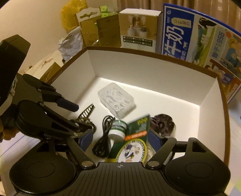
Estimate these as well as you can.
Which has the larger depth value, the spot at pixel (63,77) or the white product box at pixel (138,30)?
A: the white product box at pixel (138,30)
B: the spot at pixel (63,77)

A

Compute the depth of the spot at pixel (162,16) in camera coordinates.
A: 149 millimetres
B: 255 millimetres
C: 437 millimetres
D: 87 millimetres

B

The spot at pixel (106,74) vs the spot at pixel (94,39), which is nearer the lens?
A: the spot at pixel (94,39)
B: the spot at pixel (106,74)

B

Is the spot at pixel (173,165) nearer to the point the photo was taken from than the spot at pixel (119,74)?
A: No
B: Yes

B

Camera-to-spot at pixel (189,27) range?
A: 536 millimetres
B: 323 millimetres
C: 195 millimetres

C

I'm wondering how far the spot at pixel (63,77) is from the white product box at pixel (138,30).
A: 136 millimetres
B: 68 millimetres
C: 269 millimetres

C

